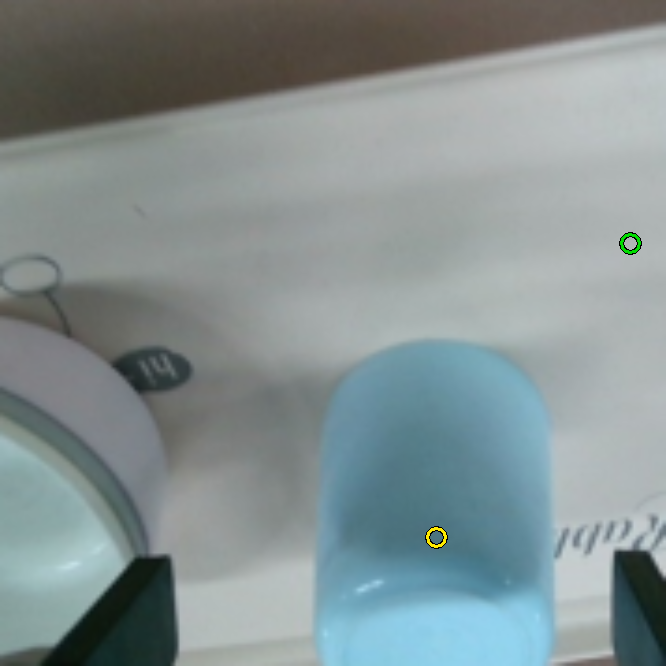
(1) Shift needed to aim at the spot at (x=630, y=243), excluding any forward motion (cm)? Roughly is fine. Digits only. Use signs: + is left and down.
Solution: -6, -7
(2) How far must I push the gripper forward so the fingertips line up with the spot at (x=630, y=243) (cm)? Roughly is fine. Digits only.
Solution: 6
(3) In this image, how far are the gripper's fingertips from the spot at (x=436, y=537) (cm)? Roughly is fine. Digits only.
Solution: 1
